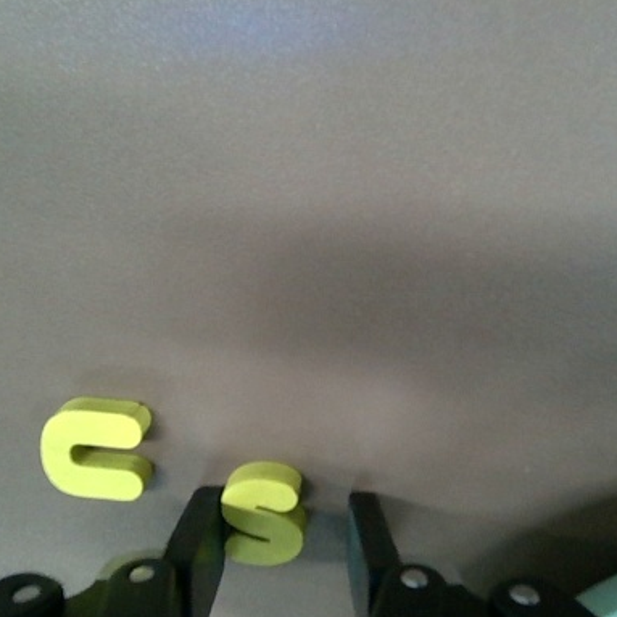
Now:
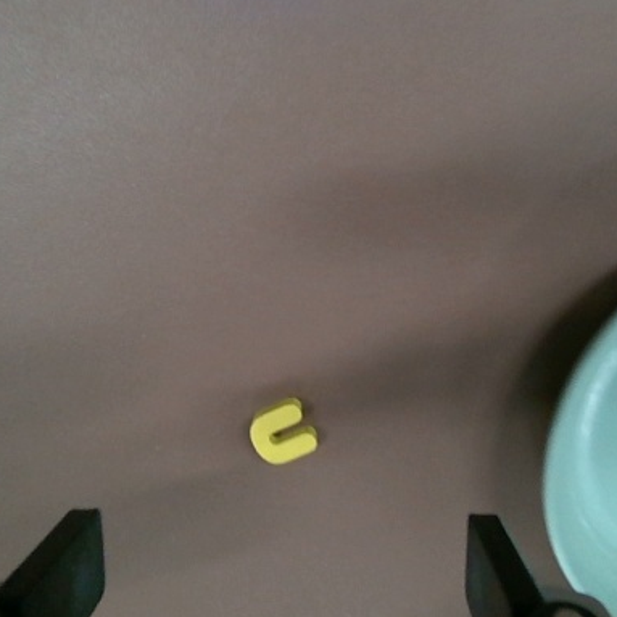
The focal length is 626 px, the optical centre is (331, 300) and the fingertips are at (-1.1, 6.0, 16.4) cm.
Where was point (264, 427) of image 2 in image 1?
[71, 430]
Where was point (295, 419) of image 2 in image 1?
[125, 442]
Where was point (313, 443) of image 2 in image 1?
[136, 488]
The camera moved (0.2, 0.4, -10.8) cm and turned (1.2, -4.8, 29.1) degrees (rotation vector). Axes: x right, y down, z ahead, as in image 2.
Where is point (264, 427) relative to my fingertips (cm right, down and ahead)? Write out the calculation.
Match in image 1: (71, 430)
Lens distortion: small
Without the rotation = (71, 430) rotated by (-1.2, 4.8, -29.1) degrees = (223, 535)
Parallax in y = 535 - 427 = 108 px
Pixels from centre = 535 - 300 = 235 px
Depth = (focal length · move down - pixels from centre · move ahead) / parallax = (626 · 0.4 - 235 · (-10.8)) / 108 = (250.4 - (-2538)) / 108 = 2788.4 / 108 = 25.8 cm
Right of the camera = (x - centre x) · depth / focal length = (264 - 331) · 25.8 / 626 = -2.8 cm
Down from the camera = (y - centre y) · depth / focal length = (427 - 300) · 25.8 / 626 = 5.2 cm
From the fingertips = (right, down, depth) - fingertips = (-2.8, 5.2, 25.8) - (-1.1, 6.0, 16.4) = (-1.7, -0.8, 9.4) cm
Between the fingers? no
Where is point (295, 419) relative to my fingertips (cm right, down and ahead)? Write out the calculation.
Match in image 1: (125, 442)
Lens distortion: small
Without the rotation = (125, 442) rotated by (-1.2, 4.8, -29.1) degrees = (275, 521)
Parallax in y = 521 - 419 = 102 px
Pixels from centre = 521 - 300 = 221 px
Depth = (focal length · move down - pixels from centre · move ahead) / parallax = (626 · 0.4 - 221 · (-10.8)) / 102 = (250.4 - (-2386.8)) / 102 = 2637.2 / 102 = 25.9 cm
Right of the camera = (x - centre x) · depth / focal length = (295 - 331) · 25.9 / 626 = -1.5 cm
Down from the camera = (y - centre y) · depth / focal length = (419 - 300) · 25.9 / 626 = 4.9 cm
From the fingertips = (right, down, depth) - fingertips = (-1.5, 4.9, 25.9) - (-1.1, 6.0, 16.4) = (-0.4, -1.1, 9.5) cm
Between the fingers? no
